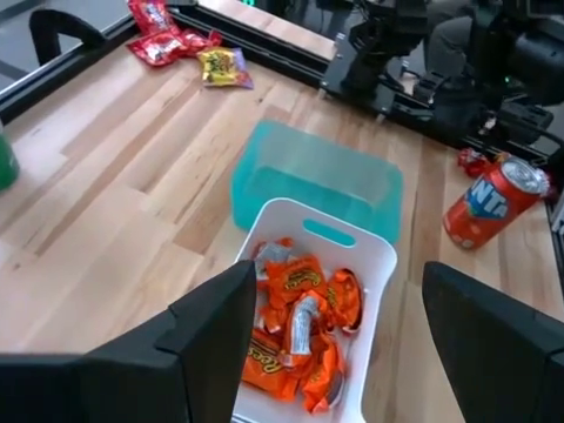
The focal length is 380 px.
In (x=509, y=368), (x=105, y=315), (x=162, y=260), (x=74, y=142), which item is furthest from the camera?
(x=74, y=142)

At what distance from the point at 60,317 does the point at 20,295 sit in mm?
41

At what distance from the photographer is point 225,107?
566 mm

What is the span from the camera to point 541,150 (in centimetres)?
64.9

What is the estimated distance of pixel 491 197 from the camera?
427mm

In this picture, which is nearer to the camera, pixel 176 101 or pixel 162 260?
pixel 162 260

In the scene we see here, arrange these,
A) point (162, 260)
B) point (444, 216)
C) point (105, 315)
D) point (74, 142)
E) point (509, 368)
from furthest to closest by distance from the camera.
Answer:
point (444, 216)
point (74, 142)
point (162, 260)
point (105, 315)
point (509, 368)

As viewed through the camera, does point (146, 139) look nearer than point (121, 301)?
No

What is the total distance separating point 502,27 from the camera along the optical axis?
0.395 meters

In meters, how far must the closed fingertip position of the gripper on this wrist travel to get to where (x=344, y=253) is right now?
0.293

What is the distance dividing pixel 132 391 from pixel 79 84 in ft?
1.892

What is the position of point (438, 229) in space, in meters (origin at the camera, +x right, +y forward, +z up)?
(0.217, 0.512, -0.025)

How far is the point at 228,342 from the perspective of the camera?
79 millimetres

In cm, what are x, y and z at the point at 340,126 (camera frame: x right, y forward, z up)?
(9.3, 60.1, 13.5)

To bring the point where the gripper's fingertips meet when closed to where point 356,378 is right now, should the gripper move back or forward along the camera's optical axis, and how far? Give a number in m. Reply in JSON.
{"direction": "forward", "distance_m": 0.210}

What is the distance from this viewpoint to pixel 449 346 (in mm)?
88

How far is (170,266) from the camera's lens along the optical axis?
15.53 inches

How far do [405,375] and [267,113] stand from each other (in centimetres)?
40.4

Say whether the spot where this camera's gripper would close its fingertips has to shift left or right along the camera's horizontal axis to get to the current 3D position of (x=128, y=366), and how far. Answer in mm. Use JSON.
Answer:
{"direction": "left", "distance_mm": 35}

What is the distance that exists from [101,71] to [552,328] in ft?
2.013

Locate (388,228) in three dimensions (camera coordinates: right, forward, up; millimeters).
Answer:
(124, 436, -20)

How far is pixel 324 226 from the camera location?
0.384 meters

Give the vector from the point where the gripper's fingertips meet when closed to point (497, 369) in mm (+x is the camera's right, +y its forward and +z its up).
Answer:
(23, -39, -10)

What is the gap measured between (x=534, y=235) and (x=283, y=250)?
40.8cm

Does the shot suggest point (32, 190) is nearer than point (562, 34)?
No

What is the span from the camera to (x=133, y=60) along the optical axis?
0.583m

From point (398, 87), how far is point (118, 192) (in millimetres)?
489
